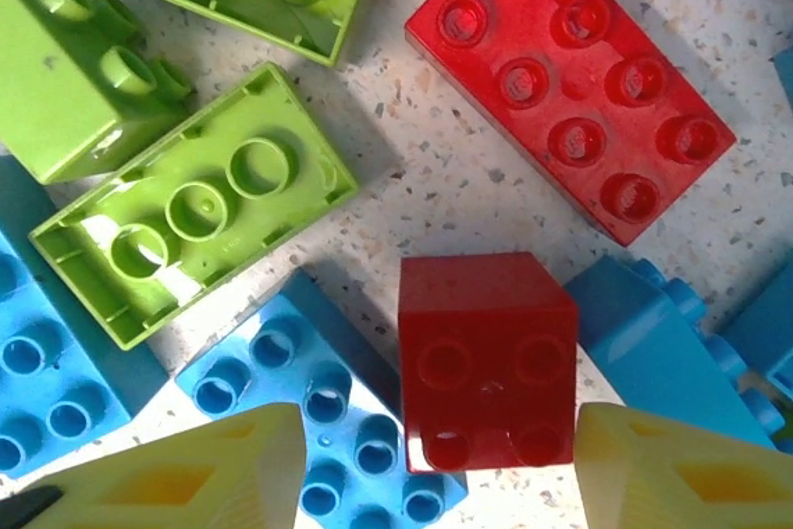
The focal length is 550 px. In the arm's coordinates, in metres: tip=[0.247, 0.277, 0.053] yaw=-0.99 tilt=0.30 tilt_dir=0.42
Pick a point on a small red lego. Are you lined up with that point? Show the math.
Small red lego: pixel (484, 354)
Spot straight below the gripper: (437, 417)
Error right in the picture ~ 0.009 m
Error up in the picture ~ 0.011 m
Picture right, in the arm's axes = (cos(yaw), sin(yaw)) = (cos(-0.99), sin(-0.99)) = (0.549, -0.836)
Picture up, in the arm's axes = (-sin(yaw), cos(yaw)) = (0.836, 0.549)
Move = error right * picture right + error up * picture up = 0.009 * (0.549, -0.836) + 0.011 * (0.836, 0.549) = (0.014, -0.001) m
New position = tip + move = (0.247, 0.277) + (0.014, -0.001) = (0.261, 0.276) m
Length of the move = sqrt(0.014**2 + (-0.001)**2) = 0.014 m
Lined up (within 0.02 m)? 0.014 < 0.02, so yes
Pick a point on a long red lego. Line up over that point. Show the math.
Long red lego: pixel (575, 89)
Spot straight below the gripper: (437, 417)
Error right in the picture ~ 0.028 m
Error up in the picture ~ 0.058 m
Picture right, in the arm's axes = (cos(yaw), sin(yaw)) = (cos(-0.99), sin(-0.99)) = (0.549, -0.836)
Picture up, in the arm's axes = (-sin(yaw), cos(yaw)) = (0.836, 0.549)
Move = error right * picture right + error up * picture up = 0.028 * (0.549, -0.836) + 0.058 * (0.836, 0.549) = (0.064, 0.008) m
New position = tip + move = (0.247, 0.277) + (0.064, 0.008) = (0.311, 0.285) m
Length of the move = sqrt(0.064**2 + 0.008**2) = 0.064 m
Lined up before moving (within 0.02 m)? 0.064 >= 0.02, so no
